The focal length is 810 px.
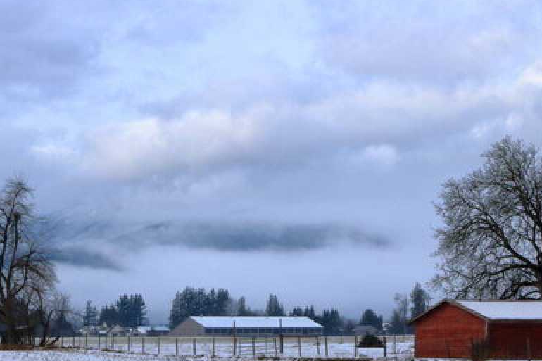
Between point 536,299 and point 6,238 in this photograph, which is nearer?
point 536,299

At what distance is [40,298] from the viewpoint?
73349 millimetres

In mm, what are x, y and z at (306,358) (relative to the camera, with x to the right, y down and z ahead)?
(2090, 10467, 47280)

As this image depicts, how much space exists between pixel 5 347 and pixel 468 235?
36506 mm

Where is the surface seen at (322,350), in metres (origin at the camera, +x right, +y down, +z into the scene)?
(4.47, 14.91, 70.42)

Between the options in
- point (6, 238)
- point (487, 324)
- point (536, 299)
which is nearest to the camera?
point (487, 324)

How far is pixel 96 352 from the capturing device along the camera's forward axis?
5737 cm

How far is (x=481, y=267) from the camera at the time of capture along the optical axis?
58340mm

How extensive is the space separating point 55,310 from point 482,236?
3819 cm

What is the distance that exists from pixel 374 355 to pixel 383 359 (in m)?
10.8

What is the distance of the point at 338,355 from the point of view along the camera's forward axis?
58946 millimetres

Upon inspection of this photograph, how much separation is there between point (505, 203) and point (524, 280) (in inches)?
236

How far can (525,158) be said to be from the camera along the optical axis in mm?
60175

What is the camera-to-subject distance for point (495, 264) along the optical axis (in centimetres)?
5852

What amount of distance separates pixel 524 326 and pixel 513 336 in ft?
3.15

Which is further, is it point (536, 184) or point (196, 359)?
point (536, 184)

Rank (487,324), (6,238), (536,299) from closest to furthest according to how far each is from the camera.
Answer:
(487,324) → (536,299) → (6,238)

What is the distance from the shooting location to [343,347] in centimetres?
7901

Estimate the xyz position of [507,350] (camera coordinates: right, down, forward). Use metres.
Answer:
(13.49, 9.67, 45.47)

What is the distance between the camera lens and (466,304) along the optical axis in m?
47.8

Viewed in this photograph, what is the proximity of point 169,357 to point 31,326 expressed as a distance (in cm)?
2605

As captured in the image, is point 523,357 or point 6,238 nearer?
point 523,357

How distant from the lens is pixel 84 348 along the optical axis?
63.9 meters
